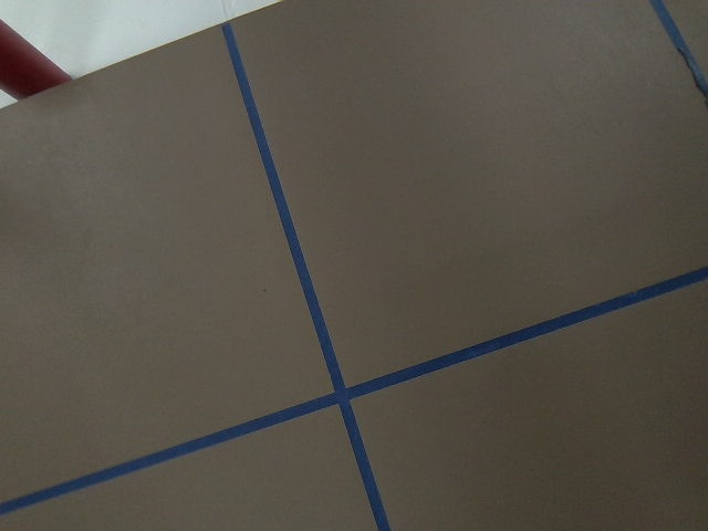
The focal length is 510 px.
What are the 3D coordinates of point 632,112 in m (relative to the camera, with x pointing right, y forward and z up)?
(0.255, 0.472, 0.144)

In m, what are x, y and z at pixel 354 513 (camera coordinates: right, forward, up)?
(0.000, 0.439, -0.209)

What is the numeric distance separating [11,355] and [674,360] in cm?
60.6

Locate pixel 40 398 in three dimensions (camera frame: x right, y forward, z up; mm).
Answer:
(-299, 488, -124)

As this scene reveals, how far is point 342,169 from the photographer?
49.4 centimetres

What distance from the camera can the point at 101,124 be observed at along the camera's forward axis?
0.533 m

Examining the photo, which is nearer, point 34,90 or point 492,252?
point 492,252

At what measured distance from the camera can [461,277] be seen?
0.463 meters

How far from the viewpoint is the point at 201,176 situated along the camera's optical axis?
0.510 meters

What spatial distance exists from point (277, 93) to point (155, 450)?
1.181ft

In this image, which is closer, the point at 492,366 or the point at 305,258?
the point at 492,366

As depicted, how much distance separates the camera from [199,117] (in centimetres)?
52.1

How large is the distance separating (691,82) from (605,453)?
0.343 meters

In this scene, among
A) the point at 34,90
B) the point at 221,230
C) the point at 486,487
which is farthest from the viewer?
the point at 34,90

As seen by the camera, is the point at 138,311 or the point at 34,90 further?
the point at 34,90

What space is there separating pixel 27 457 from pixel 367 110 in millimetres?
462

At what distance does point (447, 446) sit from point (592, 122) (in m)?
0.321

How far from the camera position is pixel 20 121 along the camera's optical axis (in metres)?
0.545

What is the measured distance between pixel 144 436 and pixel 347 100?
37.1 cm

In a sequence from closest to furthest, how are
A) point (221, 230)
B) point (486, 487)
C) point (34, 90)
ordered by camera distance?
point (486, 487), point (221, 230), point (34, 90)

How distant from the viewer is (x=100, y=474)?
46.9 centimetres

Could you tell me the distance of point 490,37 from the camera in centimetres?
50.1

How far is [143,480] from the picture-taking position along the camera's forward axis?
0.464 m
